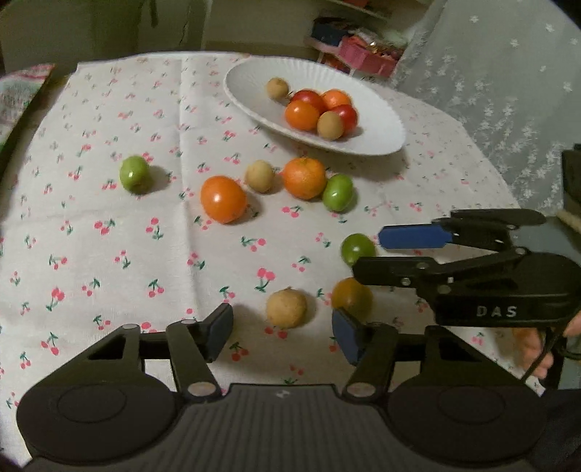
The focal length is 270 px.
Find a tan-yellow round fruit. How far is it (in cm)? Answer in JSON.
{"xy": [285, 305], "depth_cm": 15.6}
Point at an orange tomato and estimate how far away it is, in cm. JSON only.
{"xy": [222, 199], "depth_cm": 18.2}
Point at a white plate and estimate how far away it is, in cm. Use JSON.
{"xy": [380, 135], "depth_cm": 27.1}
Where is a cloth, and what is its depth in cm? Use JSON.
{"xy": [93, 257], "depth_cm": 15.6}
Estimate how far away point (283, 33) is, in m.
1.068
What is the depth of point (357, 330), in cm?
10.5
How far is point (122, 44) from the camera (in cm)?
40.8
